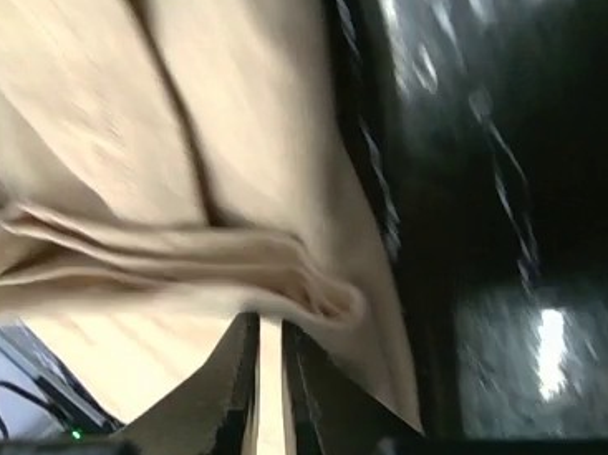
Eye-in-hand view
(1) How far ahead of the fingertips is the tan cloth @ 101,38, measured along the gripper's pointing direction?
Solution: 1.9 cm
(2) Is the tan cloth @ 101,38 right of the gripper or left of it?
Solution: Left
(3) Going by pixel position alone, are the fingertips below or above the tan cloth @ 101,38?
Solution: Below
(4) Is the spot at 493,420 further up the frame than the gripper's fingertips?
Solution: No
